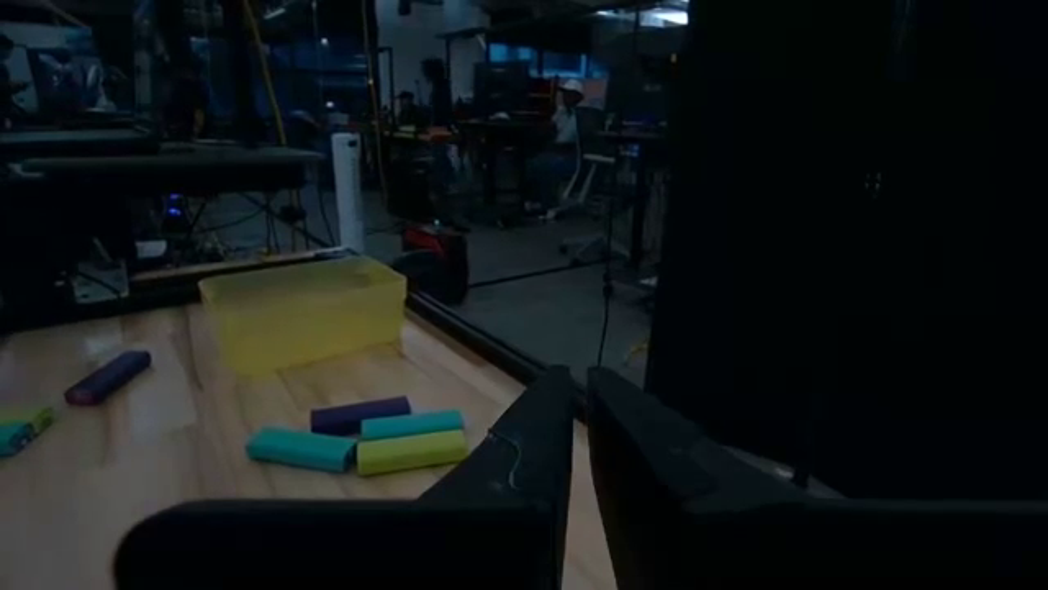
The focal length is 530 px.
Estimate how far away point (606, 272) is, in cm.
332.6
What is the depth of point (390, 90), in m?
4.570
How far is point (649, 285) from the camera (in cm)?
302.3
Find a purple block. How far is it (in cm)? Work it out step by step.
Position in the image: (336, 420)
Edge pixels: (311, 425), (409, 410)
Apparent size = √((409 − 311)² + (425 − 410)²) = 99 px
True size ≈ 7.4 cm
Distance from the camera = focal length × true size ÷ apparent size = 530 × 7.4 ÷ 99 = 39.6 cm
